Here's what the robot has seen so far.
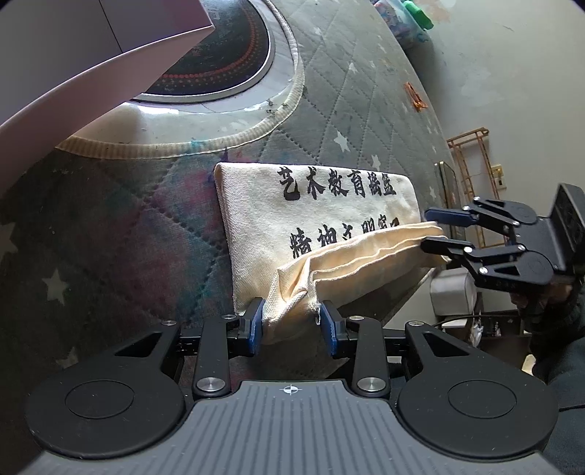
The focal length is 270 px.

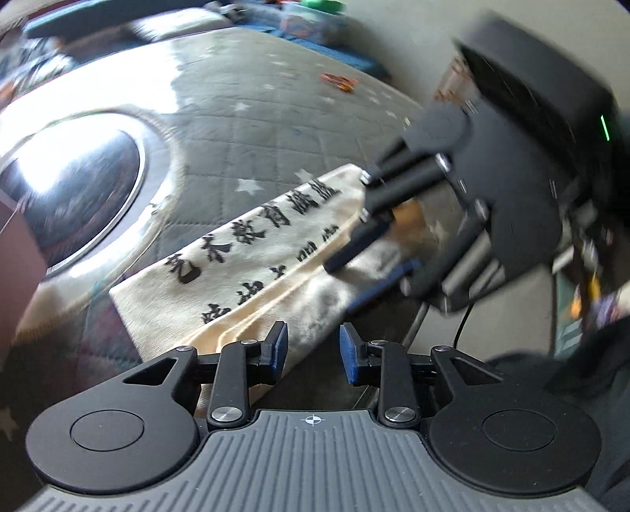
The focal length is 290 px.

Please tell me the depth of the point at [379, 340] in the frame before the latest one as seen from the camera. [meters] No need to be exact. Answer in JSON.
{"answer_m": 0.08}
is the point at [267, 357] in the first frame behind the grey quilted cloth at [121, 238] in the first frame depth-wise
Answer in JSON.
{"answer": true}
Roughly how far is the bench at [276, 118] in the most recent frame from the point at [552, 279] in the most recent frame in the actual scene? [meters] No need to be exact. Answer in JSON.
{"answer_m": 2.09}
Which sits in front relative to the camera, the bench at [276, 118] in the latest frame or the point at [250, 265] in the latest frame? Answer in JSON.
{"answer": "point at [250, 265] in the latest frame"}
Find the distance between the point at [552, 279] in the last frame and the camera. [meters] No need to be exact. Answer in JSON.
{"answer_m": 1.57}
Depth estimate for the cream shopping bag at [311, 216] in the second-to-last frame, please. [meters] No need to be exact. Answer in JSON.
{"answer_m": 0.22}
